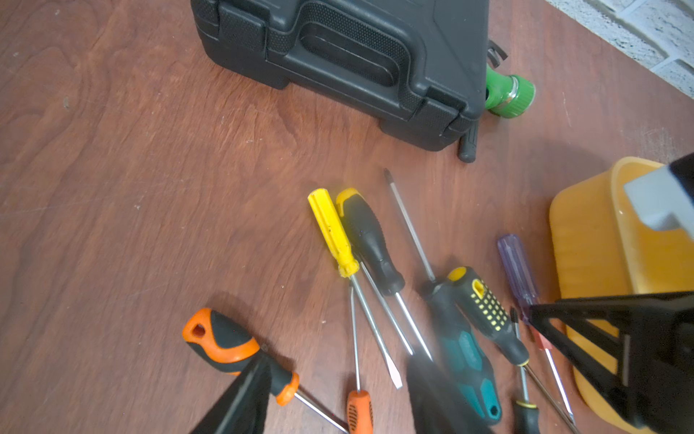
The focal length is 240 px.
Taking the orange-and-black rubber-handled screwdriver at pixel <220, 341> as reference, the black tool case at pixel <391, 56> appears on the right side in the photo.
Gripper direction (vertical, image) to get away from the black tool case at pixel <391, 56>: down.
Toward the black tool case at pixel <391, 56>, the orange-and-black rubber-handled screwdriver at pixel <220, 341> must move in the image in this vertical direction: up.
